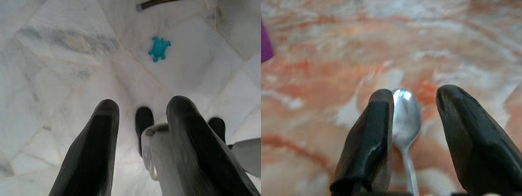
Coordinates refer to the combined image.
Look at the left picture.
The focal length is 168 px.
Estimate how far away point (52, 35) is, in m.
0.640
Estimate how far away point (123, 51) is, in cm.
63.8
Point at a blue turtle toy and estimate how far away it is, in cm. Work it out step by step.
Pixel: (159, 47)
Edge pixels: (155, 61), (162, 38)
Size in pixels = sqrt((162 - 155)^2 + (61 - 38)^2) = 24 px
True size: about 9.1 cm
Depth = focal length * true size / size in pixels = 168 * 9.1 / 24 = 63.7 cm
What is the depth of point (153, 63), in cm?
63.8
